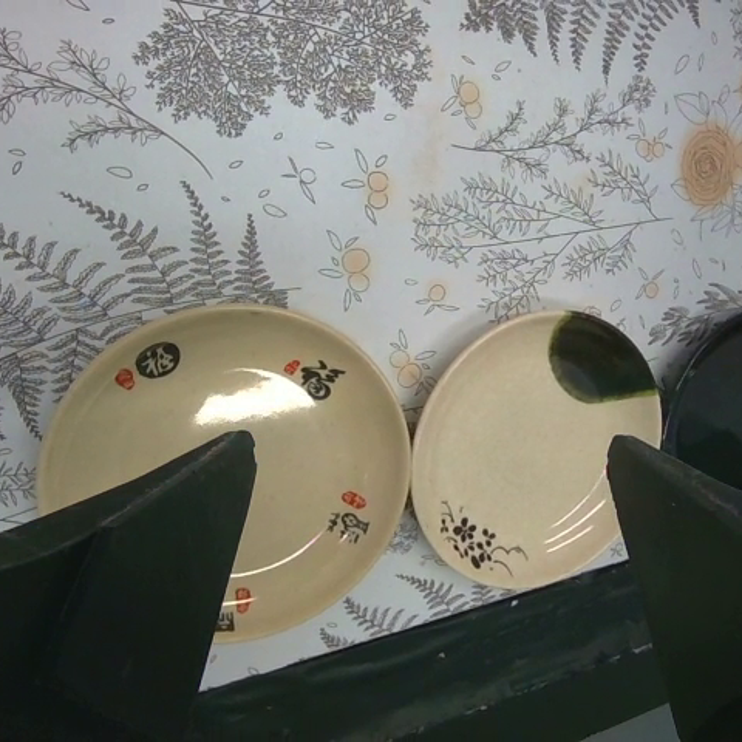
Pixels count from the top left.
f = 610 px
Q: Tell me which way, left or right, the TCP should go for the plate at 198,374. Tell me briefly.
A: Left, I think.
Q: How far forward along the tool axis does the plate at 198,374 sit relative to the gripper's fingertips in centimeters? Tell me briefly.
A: Something like 8.1 cm.
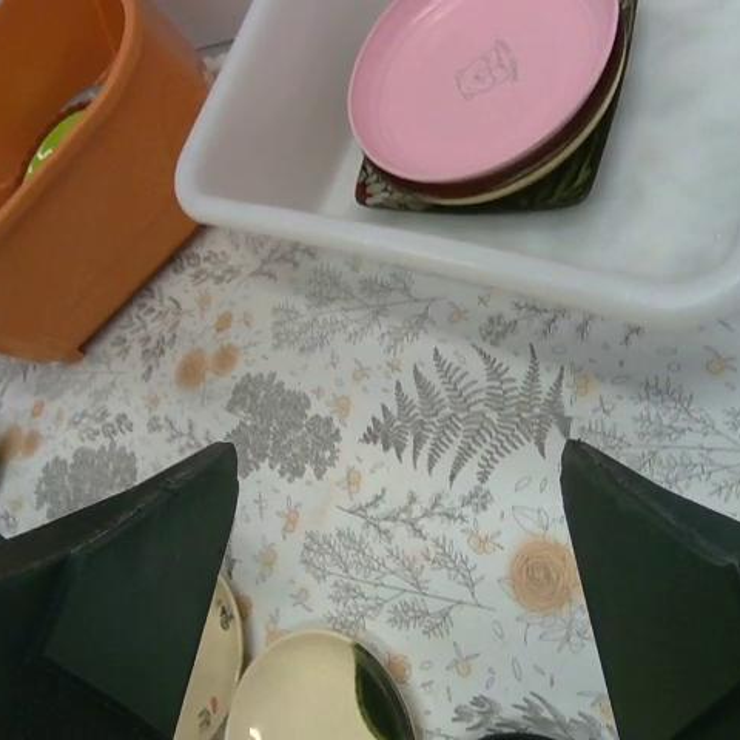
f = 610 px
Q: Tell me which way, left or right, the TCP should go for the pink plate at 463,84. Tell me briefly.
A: Right, I think.
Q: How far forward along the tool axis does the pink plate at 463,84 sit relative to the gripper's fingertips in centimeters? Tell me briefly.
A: Something like 37.0 cm.
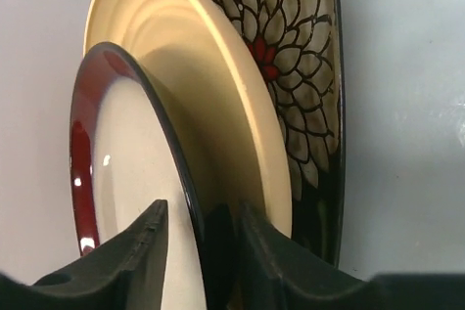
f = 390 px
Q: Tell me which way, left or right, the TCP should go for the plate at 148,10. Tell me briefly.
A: Left, I think.
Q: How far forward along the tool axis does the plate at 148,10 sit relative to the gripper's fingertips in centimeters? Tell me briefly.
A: Something like 9.1 cm.
